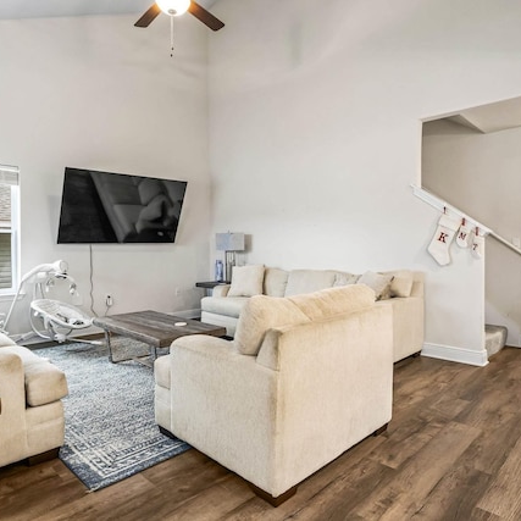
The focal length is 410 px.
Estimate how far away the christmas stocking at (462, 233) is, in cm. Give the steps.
Opposite edges: (463, 218), (461, 247)
Actual span ≈ 29.6 cm
Span in the image = √((463 - 461)² + (247 - 218)²) = 29 px
Depth = focal length × actual span / span in the image = 410 × 29.6 / 29 = 418.5 cm
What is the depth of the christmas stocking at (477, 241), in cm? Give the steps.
Opposite edges: (477, 227), (476, 259)
Actual span ≈ 32.0 cm
Span in the image = √((477 - 476)² + (259 - 227)²) = 32 px
Depth = focal length × actual span / span in the image = 410 × 32.0 / 32 = 410.0 cm
